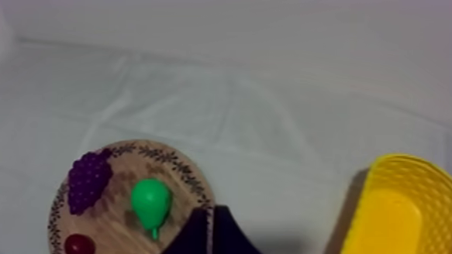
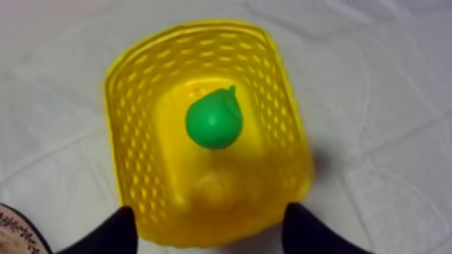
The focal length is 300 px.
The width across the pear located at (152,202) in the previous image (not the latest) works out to 6.0 centimeters.
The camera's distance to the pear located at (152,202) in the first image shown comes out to 42.6 centimeters.
